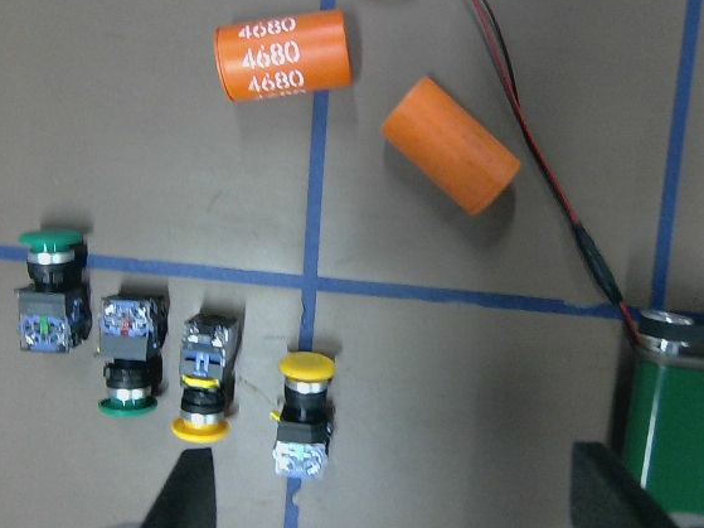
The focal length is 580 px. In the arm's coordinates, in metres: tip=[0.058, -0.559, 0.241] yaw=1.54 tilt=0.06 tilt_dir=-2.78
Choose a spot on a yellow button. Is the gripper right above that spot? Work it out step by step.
Yellow button: pixel (309, 367)
Spot straight below the gripper: (371, 312)
Offset right in the picture ≈ -0.042 m
Offset up in the picture ≈ -0.030 m
Picture right, in the arm's axes = (cos(yaw), sin(yaw)) = (cos(1.54), sin(1.54)) = (0.031, 1.000)
Picture up, in the arm's axes = (-sin(yaw), cos(yaw)) = (-1.000, 0.031)
Move = offset right × picture right + offset up × picture up = -0.042 × (0.031, 1.000) + (-0.030) × (-1.000, 0.031) = (0.029, -0.043) m
Goal = tip + move = (0.058, -0.559) + (0.029, -0.043) = (0.087, -0.602) m
Length of the move = √(0.029² + (-0.043)²) = 0.052 m
Lined up (within 0.02 m)? 0.052 ≥ 0.02, so no
